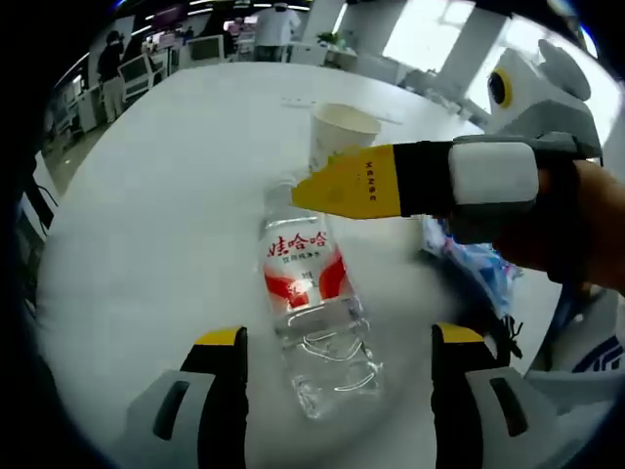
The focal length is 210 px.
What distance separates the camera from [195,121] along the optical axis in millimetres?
249

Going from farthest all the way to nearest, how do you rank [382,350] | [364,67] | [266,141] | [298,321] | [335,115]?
[364,67], [266,141], [335,115], [382,350], [298,321]

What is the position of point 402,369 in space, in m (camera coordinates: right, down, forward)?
(0.056, 0.104, 0.135)

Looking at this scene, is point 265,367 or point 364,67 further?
point 364,67

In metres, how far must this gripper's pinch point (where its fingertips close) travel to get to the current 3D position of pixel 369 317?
0.05

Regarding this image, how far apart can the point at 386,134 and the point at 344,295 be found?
0.37m

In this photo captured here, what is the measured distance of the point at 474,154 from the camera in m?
0.05

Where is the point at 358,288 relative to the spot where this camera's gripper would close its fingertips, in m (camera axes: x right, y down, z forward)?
(0.025, -0.010, 0.044)

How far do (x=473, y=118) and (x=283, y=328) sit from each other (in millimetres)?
2925

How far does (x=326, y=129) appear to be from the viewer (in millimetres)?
159

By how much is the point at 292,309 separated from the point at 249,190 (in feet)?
0.48

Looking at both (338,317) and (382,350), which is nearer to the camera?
(338,317)

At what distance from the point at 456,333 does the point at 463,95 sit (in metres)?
3.02

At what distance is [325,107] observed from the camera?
182 mm

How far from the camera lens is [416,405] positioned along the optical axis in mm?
118

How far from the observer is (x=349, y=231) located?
0.20 metres

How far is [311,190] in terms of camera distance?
86 mm

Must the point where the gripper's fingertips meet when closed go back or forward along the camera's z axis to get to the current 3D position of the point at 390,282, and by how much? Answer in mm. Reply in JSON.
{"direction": "forward", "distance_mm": 55}

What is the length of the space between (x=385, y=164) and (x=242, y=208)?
6.05 inches

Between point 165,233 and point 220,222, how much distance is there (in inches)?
2.27

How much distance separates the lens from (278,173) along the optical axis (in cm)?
22.0

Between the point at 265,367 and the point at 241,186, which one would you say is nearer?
the point at 265,367

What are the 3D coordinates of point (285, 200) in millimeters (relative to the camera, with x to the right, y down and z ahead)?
(-33, -28, 142)

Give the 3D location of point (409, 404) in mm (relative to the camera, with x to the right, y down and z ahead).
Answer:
(62, 131, 118)

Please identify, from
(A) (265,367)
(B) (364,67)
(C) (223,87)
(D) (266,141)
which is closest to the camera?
(A) (265,367)

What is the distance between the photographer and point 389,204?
0.07 meters

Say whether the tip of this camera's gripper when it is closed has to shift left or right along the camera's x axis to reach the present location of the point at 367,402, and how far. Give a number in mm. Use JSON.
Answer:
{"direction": "right", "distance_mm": 28}
